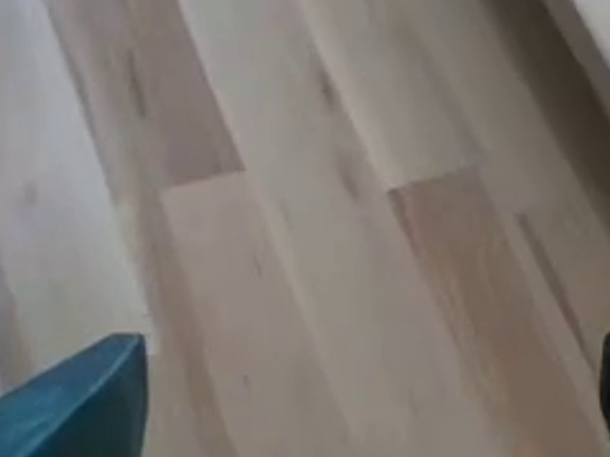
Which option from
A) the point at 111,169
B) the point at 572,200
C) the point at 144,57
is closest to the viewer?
the point at 111,169

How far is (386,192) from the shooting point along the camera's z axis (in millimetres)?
280

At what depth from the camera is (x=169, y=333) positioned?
0.783 feet

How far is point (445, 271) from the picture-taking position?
273mm

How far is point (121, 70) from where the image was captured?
0.271 meters

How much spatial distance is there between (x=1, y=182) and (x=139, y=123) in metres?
0.046

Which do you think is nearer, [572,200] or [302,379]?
[302,379]

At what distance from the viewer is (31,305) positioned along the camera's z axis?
23.1cm

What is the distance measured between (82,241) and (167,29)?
0.274 feet

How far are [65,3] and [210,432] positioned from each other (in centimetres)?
14.9

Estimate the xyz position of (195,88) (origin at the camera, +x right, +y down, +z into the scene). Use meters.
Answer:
(-0.036, -0.047, 0.276)

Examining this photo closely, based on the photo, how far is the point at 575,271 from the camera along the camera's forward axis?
0.288 meters

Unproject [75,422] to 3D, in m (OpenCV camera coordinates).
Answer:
(-0.022, 0.019, 0.079)

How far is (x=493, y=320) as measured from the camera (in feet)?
0.889

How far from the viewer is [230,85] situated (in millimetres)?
280

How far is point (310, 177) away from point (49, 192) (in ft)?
0.270

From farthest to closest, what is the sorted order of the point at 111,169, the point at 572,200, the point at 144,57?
the point at 572,200
the point at 144,57
the point at 111,169

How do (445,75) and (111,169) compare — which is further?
(445,75)

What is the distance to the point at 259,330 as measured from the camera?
0.247 m

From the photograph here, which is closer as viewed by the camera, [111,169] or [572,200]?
[111,169]

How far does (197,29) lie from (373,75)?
0.212 feet

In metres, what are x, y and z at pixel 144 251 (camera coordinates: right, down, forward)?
(-0.048, 0.007, 0.247)
